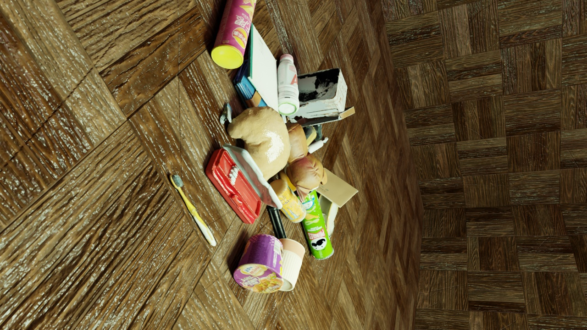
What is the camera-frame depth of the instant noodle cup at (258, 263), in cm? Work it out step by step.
Opposite edges: (258, 234), (258, 292)
Physical size across the view ≈ 13.3 cm
Size in the image = 292 - 234 = 58 px
Focal length ≈ 420 px
Depth = focal length · physical size / size in the image = 420 · 13.3 / 58 = 96.3 cm
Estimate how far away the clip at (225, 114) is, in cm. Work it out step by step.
Opposite edges: (228, 103), (228, 121)
Physical size across the view ≈ 4.3 cm
Size in the image = 121 - 103 = 18 px
Depth = focal length · physical size / size in the image = 420 · 4.3 / 18 = 100.3 cm
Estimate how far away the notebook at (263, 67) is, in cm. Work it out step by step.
Opposite edges: (252, 24), (277, 110)
Physical size across the view ≈ 23.2 cm
Size in the image = √((277 - 252)² + (110 - 24)²) = 90 px
Depth = focal length · physical size / size in the image = 420 · 23.2 / 90 = 108.3 cm
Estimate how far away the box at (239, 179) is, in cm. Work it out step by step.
Opposite edges: (214, 151), (259, 214)
Physical size across the view ≈ 17.3 cm
Size in the image = √((259 - 214)² + (214 - 151)²) = 77 px
Depth = focal length · physical size / size in the image = 420 · 17.3 / 77 = 94.4 cm
